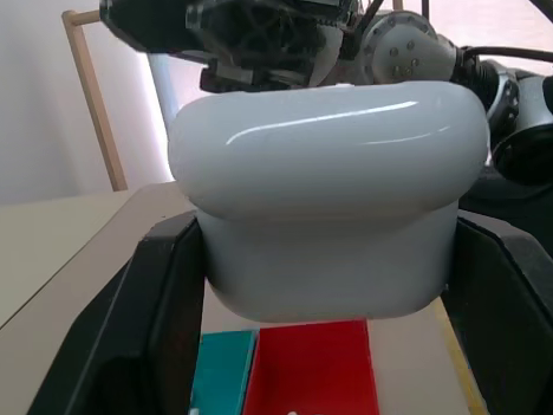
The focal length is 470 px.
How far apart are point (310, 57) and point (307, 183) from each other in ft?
0.509

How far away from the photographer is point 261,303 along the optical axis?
0.095 meters

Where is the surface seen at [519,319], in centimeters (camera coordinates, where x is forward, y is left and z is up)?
(6.7, -3.6, -1.6)

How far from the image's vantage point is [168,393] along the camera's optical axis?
0.067 metres

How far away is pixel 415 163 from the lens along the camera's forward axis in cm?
7.3

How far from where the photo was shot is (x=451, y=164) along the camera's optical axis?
0.074 metres

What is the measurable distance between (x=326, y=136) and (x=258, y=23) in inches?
5.02

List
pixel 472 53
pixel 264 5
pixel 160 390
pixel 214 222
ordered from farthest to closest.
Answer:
pixel 472 53 → pixel 264 5 → pixel 214 222 → pixel 160 390

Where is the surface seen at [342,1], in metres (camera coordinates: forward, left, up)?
(0.197, -0.028, 0.089)

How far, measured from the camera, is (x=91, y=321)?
0.215ft

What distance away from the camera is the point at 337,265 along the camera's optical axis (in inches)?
3.50

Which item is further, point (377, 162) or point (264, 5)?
point (264, 5)

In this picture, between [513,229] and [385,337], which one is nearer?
[513,229]

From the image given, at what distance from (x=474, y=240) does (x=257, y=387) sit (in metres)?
0.227

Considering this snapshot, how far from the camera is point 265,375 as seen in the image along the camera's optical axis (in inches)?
11.89

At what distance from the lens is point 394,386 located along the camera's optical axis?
0.923ft

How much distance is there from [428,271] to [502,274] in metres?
0.017

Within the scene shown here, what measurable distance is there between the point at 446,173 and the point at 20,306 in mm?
501

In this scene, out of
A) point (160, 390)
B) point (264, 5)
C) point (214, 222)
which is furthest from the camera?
point (264, 5)

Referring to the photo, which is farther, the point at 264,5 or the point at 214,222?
the point at 264,5

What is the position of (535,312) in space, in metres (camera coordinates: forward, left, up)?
(0.064, -0.036, -0.015)

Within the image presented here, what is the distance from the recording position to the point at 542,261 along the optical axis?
71 millimetres
